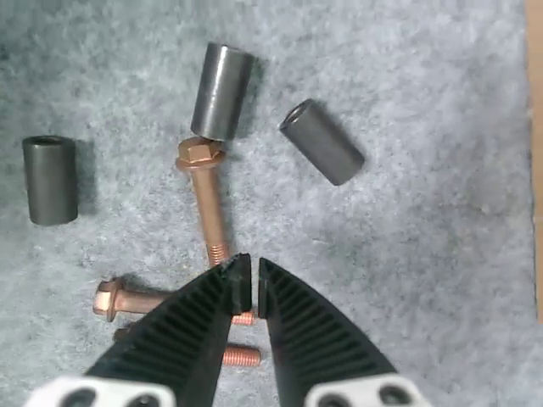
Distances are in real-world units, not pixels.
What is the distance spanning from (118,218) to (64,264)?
0.119ft

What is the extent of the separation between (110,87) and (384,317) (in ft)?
0.560

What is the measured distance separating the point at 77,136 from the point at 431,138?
0.151 metres

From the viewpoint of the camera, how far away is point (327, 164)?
0.154 meters

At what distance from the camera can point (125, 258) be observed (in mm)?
181

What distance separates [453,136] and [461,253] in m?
0.061

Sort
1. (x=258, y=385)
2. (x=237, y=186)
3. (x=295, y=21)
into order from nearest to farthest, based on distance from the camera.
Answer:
(x=295, y=21), (x=237, y=186), (x=258, y=385)

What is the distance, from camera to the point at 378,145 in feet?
0.555

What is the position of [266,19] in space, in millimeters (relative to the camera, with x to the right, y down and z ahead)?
(-5, -71, 148)

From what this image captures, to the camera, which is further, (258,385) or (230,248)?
(258,385)

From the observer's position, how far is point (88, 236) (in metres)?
0.176

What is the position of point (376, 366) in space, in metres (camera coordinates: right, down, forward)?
(0.021, 0.036, 0.084)

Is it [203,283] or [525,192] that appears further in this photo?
[525,192]

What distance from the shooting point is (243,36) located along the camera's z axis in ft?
0.491

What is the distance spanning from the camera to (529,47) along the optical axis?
0.508ft

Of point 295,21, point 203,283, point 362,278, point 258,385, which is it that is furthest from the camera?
point 258,385

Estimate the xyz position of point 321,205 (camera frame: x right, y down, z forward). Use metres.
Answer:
(0.020, 0.001, 0.178)

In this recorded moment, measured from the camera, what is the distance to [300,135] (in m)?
0.149

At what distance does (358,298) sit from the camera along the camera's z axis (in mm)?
198

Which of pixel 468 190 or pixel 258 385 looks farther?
pixel 258 385

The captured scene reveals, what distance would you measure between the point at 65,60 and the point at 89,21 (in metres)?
0.018

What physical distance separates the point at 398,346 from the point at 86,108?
0.194 meters

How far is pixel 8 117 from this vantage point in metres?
0.155
